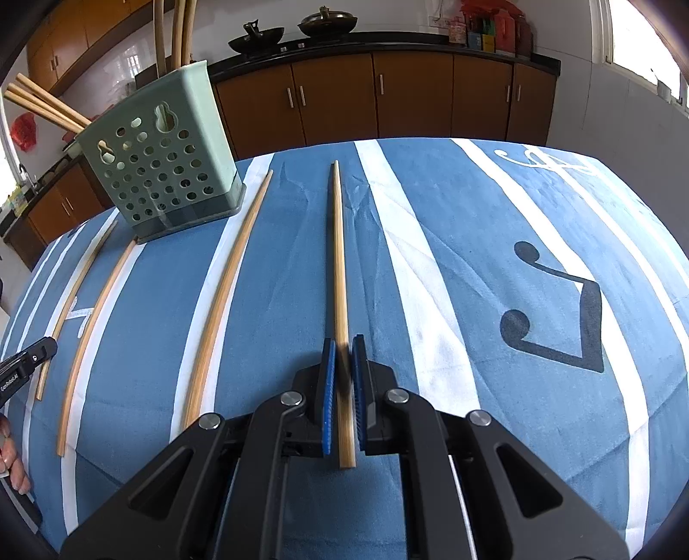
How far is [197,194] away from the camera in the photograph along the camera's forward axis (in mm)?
201

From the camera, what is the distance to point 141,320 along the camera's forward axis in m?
0.155

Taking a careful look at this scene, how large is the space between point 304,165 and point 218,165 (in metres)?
0.105

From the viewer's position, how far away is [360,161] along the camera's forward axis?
261mm

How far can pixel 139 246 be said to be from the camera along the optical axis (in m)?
0.218

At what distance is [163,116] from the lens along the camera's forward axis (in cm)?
13.6

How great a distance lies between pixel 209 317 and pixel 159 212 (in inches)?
5.35

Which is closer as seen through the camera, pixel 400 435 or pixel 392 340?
pixel 400 435

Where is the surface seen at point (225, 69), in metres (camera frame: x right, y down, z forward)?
(-0.764, -1.352, 1.174)

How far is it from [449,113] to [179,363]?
1497mm

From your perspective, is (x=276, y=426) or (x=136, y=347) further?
(x=136, y=347)

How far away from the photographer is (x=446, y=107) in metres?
1.091

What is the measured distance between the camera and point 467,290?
0.474 feet

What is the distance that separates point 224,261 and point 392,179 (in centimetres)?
16.4

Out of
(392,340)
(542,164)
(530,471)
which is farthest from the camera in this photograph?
(542,164)

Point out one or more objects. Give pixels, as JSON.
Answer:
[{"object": "dark counter", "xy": [387, 37]}]

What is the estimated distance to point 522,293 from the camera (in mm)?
138

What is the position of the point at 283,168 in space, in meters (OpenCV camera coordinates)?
(-0.067, -0.122, 0.270)
